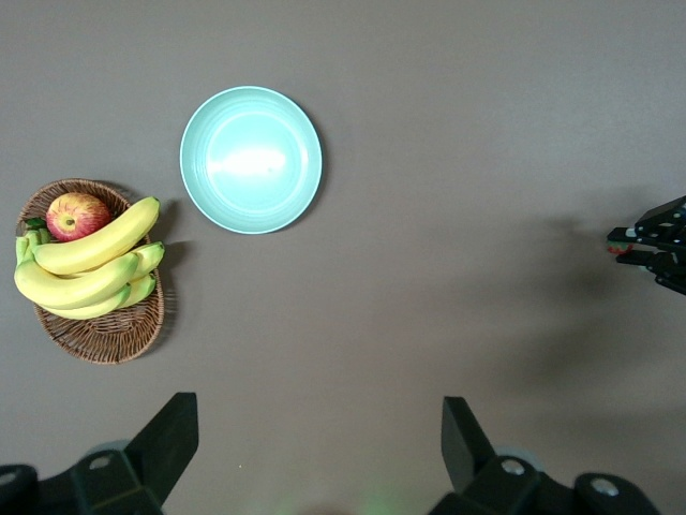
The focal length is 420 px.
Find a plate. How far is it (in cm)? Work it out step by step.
Pixel: (251, 149)
Opposite edges: (251, 86), (251, 233)
Span in the image = 233 - 86 = 147 px
Real span: about 19.8 cm
Depth = focal length * real span / span in the image = 420 * 19.8 / 147 = 56.6 cm
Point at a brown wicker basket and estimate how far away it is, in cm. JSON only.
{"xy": [113, 338], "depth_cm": 64.5}
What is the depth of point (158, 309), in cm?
61.4
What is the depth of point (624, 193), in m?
0.57
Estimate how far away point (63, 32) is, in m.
0.58
